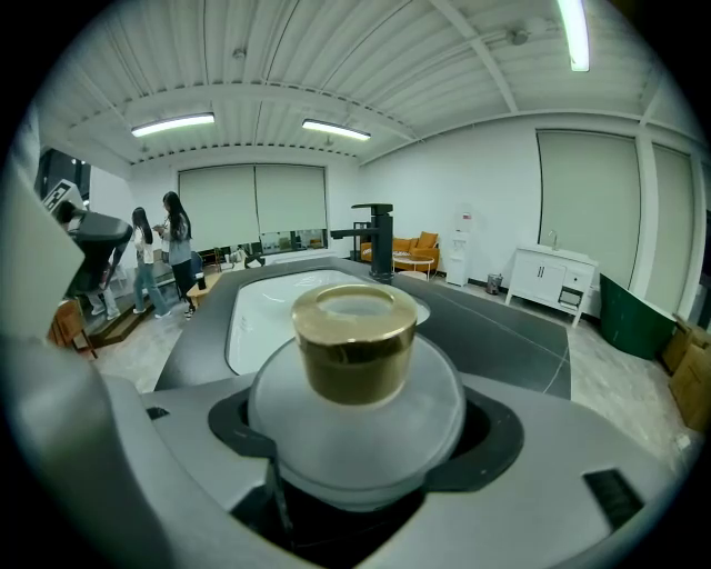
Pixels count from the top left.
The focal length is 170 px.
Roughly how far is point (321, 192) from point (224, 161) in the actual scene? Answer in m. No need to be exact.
They're about 2.47 m apart.
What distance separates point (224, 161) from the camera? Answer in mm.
2543 mm.
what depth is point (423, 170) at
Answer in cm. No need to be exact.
289 cm or so.
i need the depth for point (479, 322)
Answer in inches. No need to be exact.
Roughly 8 in.
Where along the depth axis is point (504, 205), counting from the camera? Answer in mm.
Depth: 1937 mm.
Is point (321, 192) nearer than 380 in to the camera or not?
Yes
